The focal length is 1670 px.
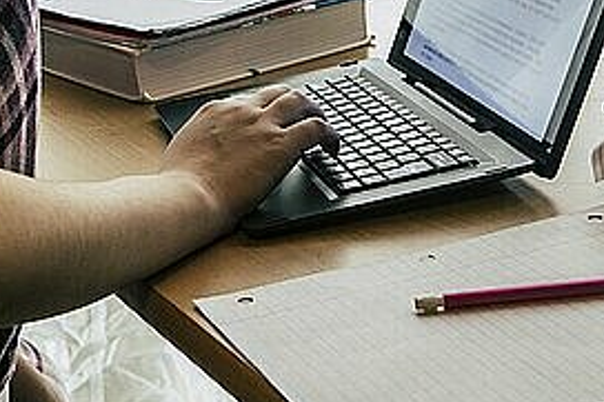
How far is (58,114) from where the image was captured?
123 cm

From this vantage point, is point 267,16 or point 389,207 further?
point 267,16

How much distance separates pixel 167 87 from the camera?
1245mm

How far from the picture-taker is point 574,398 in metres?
0.74

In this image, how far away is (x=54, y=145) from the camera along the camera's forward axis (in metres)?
1.17

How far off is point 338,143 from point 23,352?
0.30m

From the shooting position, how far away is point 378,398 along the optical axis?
0.75m

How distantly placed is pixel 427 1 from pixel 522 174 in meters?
0.24

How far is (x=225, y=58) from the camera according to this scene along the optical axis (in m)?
1.26

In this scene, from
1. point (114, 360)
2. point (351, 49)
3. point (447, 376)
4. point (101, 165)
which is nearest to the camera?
point (447, 376)

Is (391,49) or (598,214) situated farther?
(391,49)

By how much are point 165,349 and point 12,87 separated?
36.0 inches

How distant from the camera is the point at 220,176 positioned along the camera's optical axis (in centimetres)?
97

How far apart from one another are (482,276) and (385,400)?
0.50ft

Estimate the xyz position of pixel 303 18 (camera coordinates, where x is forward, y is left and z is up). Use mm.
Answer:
(1294, -1, 141)

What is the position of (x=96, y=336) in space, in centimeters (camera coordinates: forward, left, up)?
(178, 22, -14)

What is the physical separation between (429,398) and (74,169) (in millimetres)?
431

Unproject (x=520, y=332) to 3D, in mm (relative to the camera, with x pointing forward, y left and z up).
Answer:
(810, -105, -63)

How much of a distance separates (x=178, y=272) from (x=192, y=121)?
0.15 m

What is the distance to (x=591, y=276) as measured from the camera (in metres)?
0.86

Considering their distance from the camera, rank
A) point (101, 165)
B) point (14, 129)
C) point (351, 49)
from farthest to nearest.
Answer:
point (351, 49) → point (101, 165) → point (14, 129)

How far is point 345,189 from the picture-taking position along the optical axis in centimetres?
100

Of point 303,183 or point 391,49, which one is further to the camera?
point 391,49
